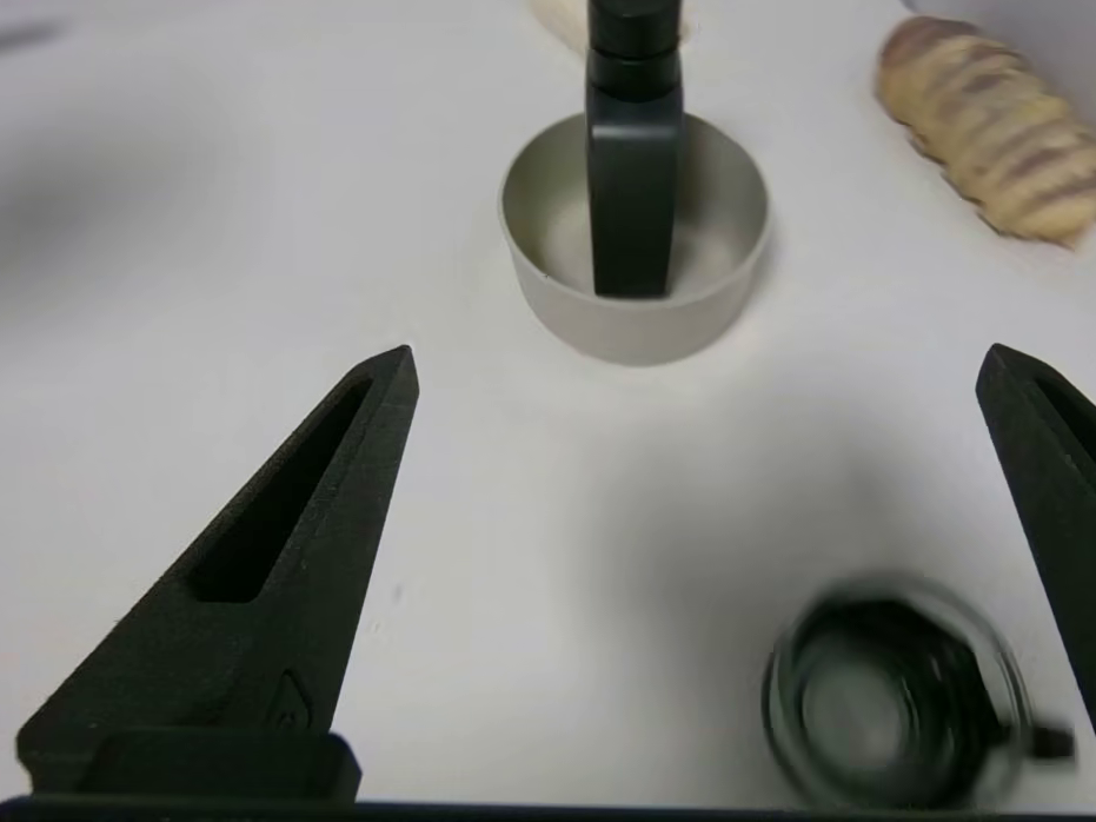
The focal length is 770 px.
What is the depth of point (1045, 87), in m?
0.397
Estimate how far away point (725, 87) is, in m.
0.481
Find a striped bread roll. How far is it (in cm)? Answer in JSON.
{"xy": [996, 128], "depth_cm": 39.2}
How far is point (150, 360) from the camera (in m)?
0.345
